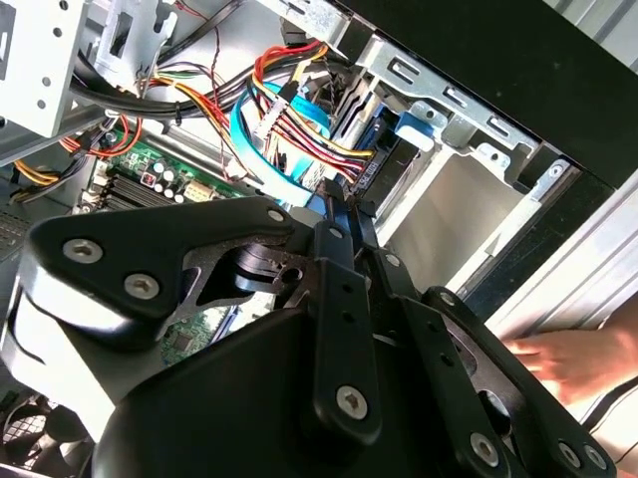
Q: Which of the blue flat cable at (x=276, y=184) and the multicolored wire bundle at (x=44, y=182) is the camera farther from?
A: The multicolored wire bundle
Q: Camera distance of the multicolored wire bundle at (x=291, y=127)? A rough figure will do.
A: 7 in
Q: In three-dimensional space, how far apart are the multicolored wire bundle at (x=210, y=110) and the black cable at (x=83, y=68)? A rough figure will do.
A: 3 in
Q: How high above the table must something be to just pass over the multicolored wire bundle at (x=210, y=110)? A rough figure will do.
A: 3 in
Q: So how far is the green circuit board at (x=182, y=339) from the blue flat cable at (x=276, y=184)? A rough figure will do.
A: 13 in
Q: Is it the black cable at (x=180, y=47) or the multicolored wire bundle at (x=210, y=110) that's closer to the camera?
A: The multicolored wire bundle
